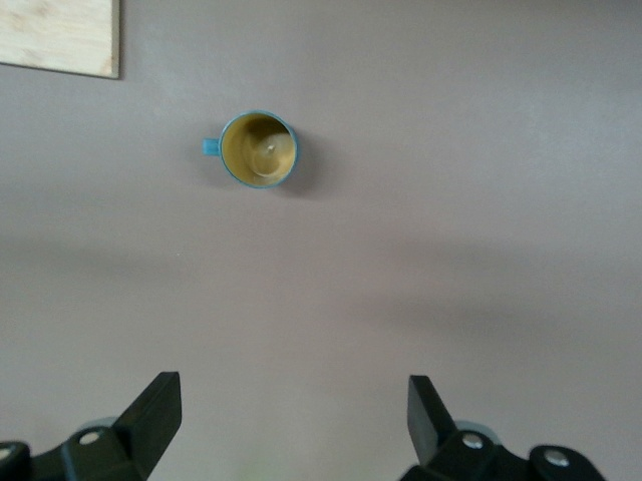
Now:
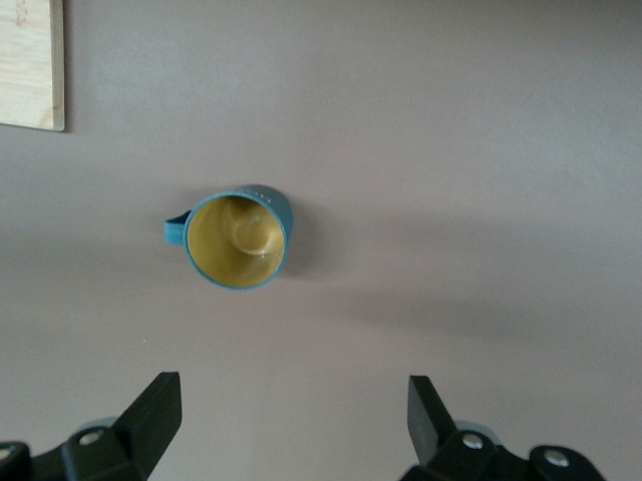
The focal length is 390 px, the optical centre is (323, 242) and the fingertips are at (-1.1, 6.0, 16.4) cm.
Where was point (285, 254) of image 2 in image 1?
[293, 168]
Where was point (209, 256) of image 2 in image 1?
[235, 165]
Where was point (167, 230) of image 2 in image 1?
[204, 145]
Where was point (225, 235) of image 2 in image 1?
[245, 160]
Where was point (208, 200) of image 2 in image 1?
[238, 118]
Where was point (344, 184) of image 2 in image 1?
[341, 120]
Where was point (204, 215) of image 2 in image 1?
[233, 133]
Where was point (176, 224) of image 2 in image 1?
[212, 140]
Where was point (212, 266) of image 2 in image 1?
[237, 171]
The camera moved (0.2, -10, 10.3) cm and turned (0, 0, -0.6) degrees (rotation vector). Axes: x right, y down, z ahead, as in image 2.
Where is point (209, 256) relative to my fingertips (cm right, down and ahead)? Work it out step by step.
In image 1: (235, 165)
Lens distortion: small
Corrected for the turn = (235, 165) rotated by (0, 0, 0.6) degrees = (236, 164)
Shift in y = 164 - 256 = -92 px
Pixels from centre = 164 - 242 = -78 px
Depth = (focal length · move down - pixels from centre · move ahead) / shift = (390 · (-10) - (-78) · 10.3) / (-92) = (-3900 - (-803.4)) / (-92) = -3096.6 / (-92) = 33.7 cm
Right of the camera = (x - centre x) · depth / focal length = (209 - 323) · 33.7 / 390 = -9.9 cm
Down from the camera = (y - centre y) · depth / focal length = (256 - 242) · 33.7 / 390 = 1.2 cm
From the fingertips = (right, down, depth) - fingertips = (-9.9, 1.2, 33.7) - (-1.1, 6.0, 16.4) = (-8.8, -4.8, 17.3) cm
Between the fingers? no
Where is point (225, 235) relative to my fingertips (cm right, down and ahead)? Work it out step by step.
In image 1: (245, 160)
Lens distortion: small
Corrected for the turn = (245, 160) rotated by (0, 0, 0.6) degrees = (246, 159)
Shift in y = 159 - 235 = -76 px
Pixels from centre = 159 - 242 = -83 px
Depth = (focal length · move down - pixels from centre · move ahead) / shift = (390 · (-10) - (-83) · 10.3) / (-76) = (-3900 - (-854.9)) / (-76) = -3045.1 / (-76) = 40.1 cm
Right of the camera = (x - centre x) · depth / focal length = (225 - 323) · 40.1 / 390 = -10.1 cm
Down from the camera = (y - centre y) · depth / focal length = (235 - 242) · 40.1 / 390 = -0.7 cm
From the fingertips = (right, down, depth) - fingertips = (-10.1, -0.7, 40.1) - (-1.1, 6.0, 16.4) = (-9.0, -6.7, 23.7) cm
Between the fingers? no
